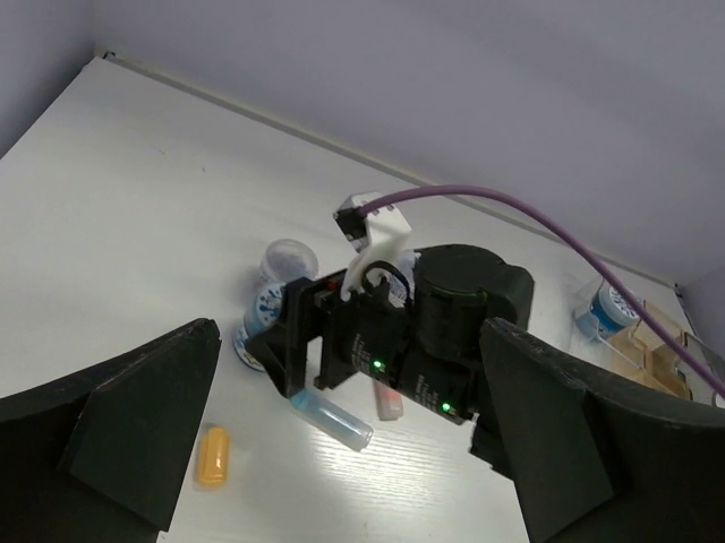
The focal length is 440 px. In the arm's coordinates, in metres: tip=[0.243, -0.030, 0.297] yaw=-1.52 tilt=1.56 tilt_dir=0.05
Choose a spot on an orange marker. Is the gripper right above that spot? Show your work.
Orange marker: pixel (212, 463)
Going straight down, the gripper lands at: (216, 500)
Offset right in the image: about -0.011 m
Offset up in the image: about 0.025 m
Image right, in the arm's axes = (cos(yaw), sin(yaw)) = (cos(-1.52), sin(-1.52)) = (0.051, -0.999)
Image up, in the arm's axes = (-sin(yaw), cos(yaw)) = (0.999, 0.051)
Move = offset right * image right + offset up * image up = -0.011 * (0.051, -0.999) + 0.025 * (0.999, 0.051) = (0.024, 0.012) m
New position = tip + move = (0.243, -0.030) + (0.024, 0.012) = (0.267, -0.018) m
Distance to move = sqrt(0.024^2 + 0.012^2) = 0.027 m
Lined up (within 0.02 m)? 0.027 >= 0.02, so no
